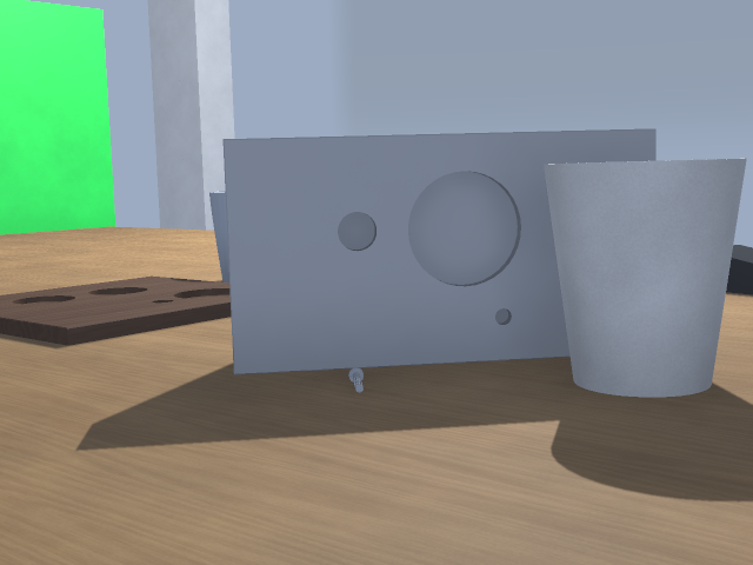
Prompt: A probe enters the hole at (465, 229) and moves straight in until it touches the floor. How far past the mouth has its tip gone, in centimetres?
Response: 0.6

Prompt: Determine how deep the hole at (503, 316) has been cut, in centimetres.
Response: 0.5

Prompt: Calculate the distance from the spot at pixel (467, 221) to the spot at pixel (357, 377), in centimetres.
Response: 8.6

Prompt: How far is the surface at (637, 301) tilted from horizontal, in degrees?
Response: 83

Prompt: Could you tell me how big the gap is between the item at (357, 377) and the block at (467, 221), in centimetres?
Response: 2.4

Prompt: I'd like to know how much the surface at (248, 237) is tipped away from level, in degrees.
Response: 90

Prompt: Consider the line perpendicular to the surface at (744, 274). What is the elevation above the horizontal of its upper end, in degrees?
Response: 0

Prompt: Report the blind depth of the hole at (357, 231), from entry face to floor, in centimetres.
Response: 0.6

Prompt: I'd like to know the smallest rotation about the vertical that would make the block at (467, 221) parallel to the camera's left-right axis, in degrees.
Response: 7

